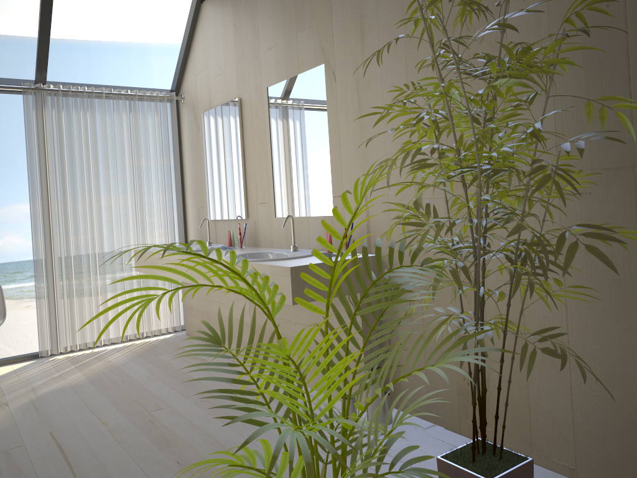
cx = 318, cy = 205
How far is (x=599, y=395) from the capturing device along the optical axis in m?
1.90

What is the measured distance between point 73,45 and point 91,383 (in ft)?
40.6

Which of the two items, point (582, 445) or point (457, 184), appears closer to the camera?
point (582, 445)

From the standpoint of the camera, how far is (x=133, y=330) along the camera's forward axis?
14.9 feet

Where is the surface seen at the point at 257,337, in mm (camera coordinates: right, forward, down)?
(-403, 3655, 870)

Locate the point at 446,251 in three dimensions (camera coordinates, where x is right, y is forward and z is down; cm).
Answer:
(39, 166, 14)

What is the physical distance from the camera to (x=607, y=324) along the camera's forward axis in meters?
1.87

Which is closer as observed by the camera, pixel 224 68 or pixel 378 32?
pixel 378 32

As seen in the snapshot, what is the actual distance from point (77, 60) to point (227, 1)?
1132cm

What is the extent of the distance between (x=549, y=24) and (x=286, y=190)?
194cm

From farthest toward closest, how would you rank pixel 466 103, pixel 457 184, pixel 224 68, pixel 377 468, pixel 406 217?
pixel 224 68
pixel 457 184
pixel 406 217
pixel 466 103
pixel 377 468

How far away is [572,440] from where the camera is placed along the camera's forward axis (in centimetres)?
200

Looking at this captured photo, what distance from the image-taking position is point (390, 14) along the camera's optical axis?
104 inches

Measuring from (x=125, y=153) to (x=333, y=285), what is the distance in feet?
12.5

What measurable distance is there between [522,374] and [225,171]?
2.68m

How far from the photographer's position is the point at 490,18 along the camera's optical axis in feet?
7.18

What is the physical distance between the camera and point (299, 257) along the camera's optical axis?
2881 millimetres

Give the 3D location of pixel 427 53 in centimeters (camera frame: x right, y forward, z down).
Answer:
(49, 247, -68)

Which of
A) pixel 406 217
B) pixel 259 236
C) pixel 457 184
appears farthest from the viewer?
pixel 259 236

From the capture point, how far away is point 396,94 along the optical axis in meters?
2.65

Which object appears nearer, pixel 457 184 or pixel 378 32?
pixel 457 184

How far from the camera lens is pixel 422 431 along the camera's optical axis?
2.49 m

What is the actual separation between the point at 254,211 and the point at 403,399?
1.71 metres
